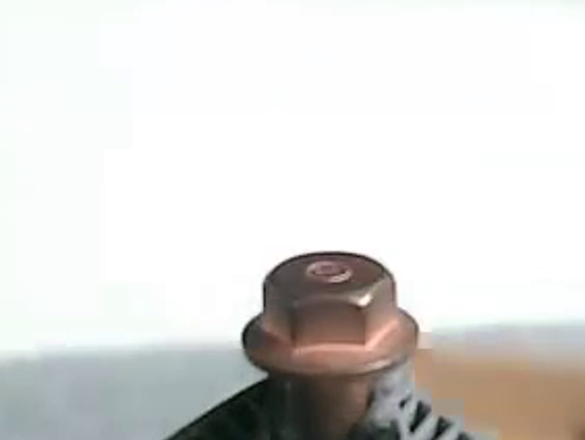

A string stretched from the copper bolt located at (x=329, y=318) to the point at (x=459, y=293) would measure 50 cm.
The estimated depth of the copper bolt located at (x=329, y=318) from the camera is 11 cm.
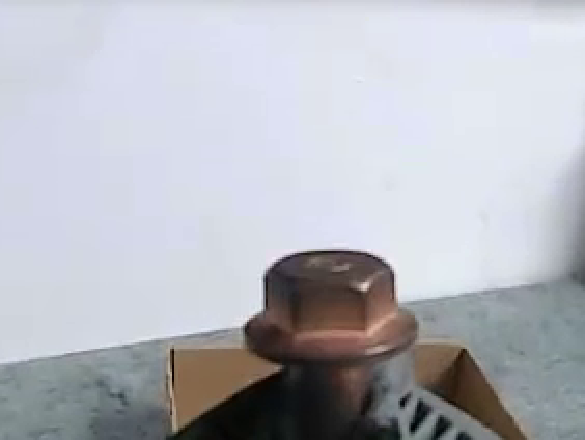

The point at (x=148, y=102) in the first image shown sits 50 cm from the camera.
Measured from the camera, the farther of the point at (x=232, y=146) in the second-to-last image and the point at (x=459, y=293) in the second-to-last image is the point at (x=459, y=293) in the second-to-last image.
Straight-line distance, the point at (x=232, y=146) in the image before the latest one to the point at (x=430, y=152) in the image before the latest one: 12 cm.
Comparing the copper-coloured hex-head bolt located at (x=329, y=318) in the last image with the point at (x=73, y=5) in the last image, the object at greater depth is the point at (x=73, y=5) in the last image.
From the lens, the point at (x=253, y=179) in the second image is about 56 cm away.
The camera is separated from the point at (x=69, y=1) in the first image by 47 cm.
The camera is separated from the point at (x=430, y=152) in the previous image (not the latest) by 55 cm.
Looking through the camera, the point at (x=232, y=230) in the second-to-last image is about 55 cm away.
